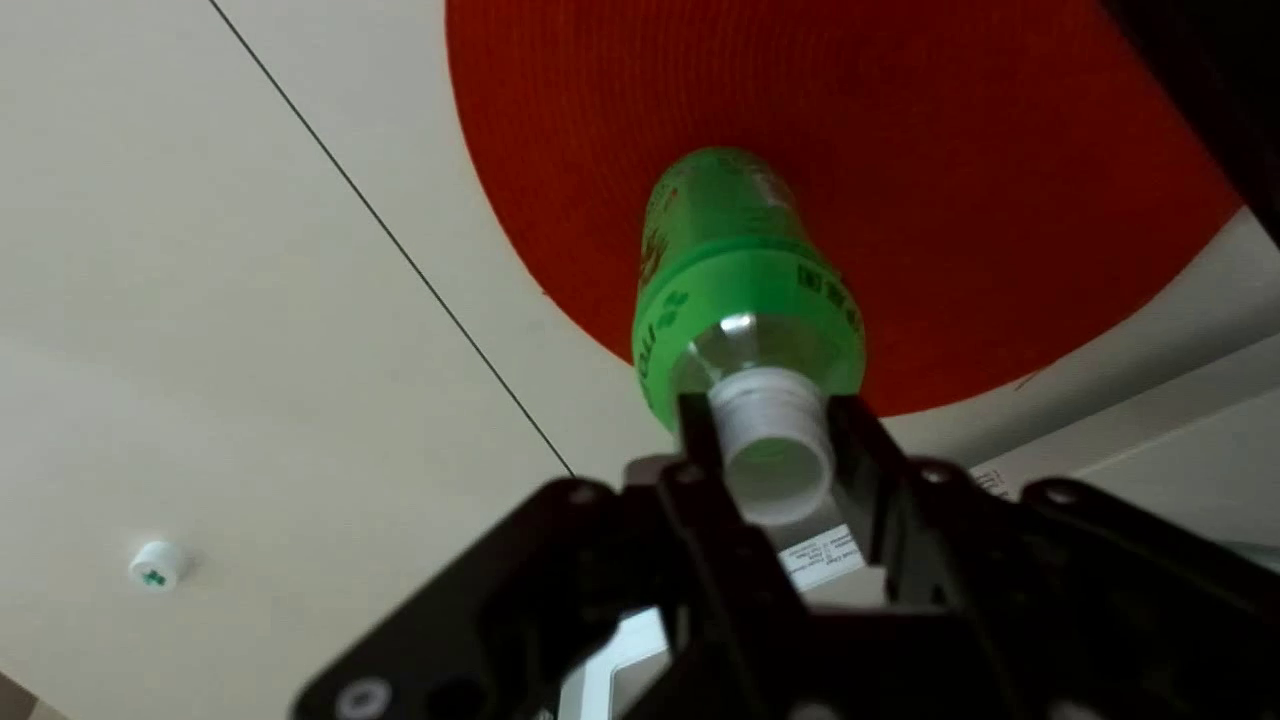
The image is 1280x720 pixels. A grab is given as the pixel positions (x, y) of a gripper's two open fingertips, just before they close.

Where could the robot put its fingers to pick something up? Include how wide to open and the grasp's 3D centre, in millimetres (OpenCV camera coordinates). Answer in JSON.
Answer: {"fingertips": [[135, 529], [176, 591]], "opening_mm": 54, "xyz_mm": [-307, 126, 464]}

